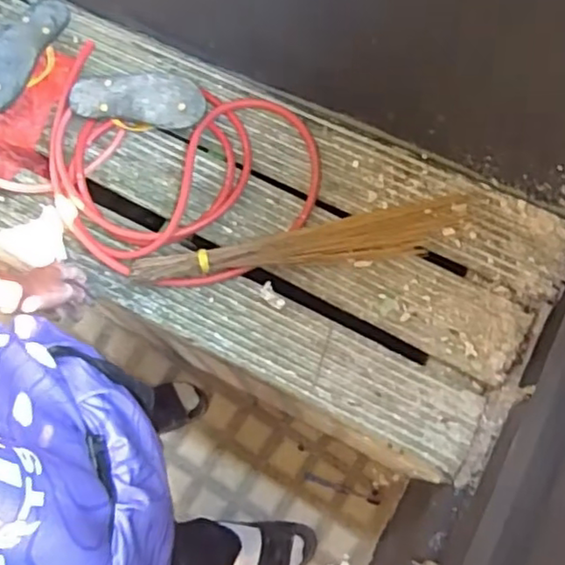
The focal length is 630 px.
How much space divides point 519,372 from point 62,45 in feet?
3.290

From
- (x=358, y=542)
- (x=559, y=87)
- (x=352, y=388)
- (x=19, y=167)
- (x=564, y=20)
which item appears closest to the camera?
(x=564, y=20)

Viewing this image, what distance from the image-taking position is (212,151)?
44.83 inches

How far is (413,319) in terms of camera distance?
3.425ft

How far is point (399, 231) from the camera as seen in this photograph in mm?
1055

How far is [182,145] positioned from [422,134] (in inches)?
16.71

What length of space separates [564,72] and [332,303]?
1.580ft

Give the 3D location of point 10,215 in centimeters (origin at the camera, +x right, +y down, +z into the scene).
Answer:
(-47.9, -11.8, 110.3)

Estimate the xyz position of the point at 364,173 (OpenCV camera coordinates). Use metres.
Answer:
(0.142, -0.189, 1.097)

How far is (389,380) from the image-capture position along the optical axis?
1.024 metres

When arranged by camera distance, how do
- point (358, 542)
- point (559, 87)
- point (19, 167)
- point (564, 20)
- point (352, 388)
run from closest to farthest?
point (564, 20)
point (559, 87)
point (352, 388)
point (19, 167)
point (358, 542)

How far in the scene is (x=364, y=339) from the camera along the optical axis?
1.044m

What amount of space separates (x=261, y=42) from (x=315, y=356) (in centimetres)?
51.9

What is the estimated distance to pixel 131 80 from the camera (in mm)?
1098

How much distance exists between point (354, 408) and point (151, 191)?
1.680 feet

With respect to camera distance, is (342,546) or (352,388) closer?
(352,388)

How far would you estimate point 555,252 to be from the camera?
3.444 ft

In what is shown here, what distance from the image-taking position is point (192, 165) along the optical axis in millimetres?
1135

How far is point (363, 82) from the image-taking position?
1.001 meters

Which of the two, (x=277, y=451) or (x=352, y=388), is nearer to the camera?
(x=352, y=388)

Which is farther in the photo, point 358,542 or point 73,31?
point 358,542

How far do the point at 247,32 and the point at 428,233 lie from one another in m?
0.441

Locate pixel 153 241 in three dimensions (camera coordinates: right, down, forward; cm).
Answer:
(-22.2, -7.0, 108.0)
